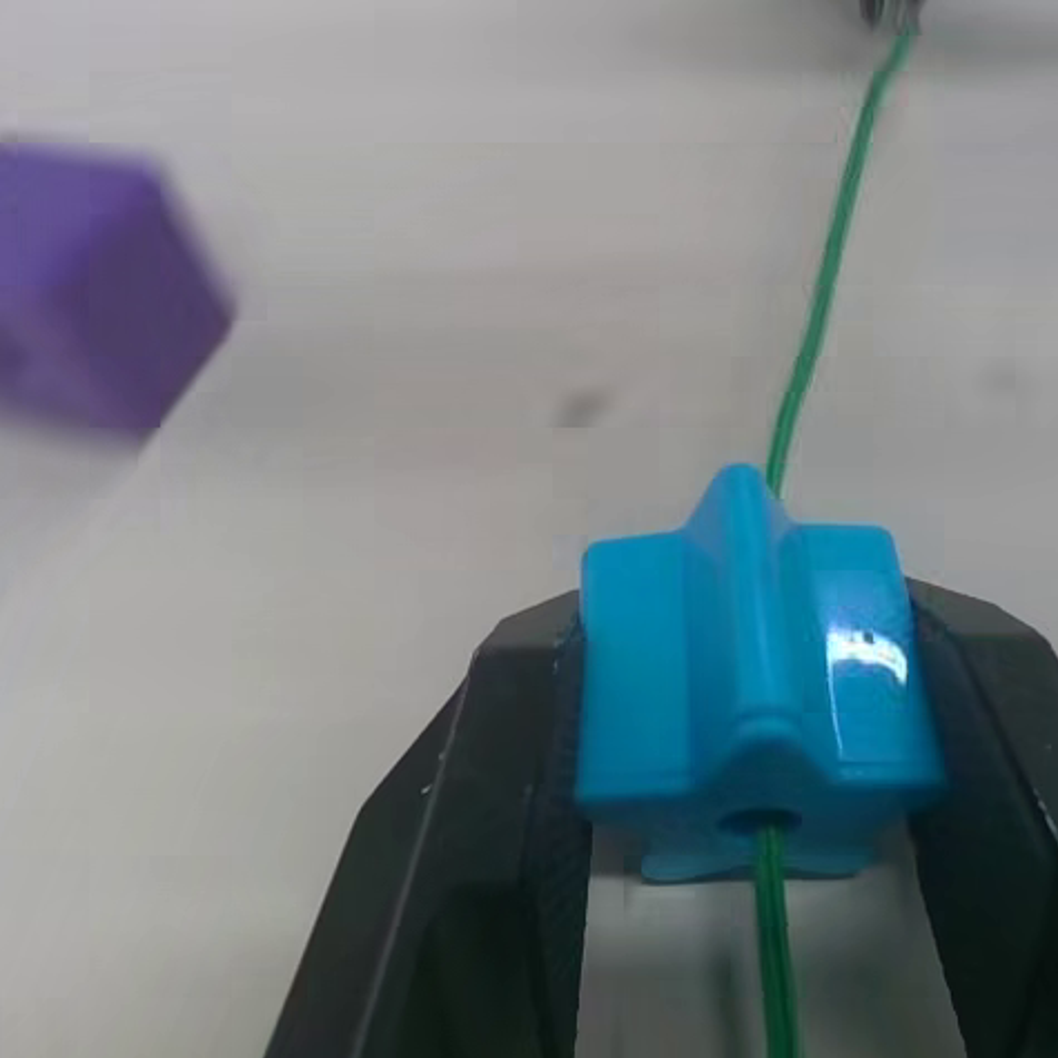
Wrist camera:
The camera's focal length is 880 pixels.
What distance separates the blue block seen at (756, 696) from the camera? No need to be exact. Roughly 7 cm
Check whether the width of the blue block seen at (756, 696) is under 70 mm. Yep
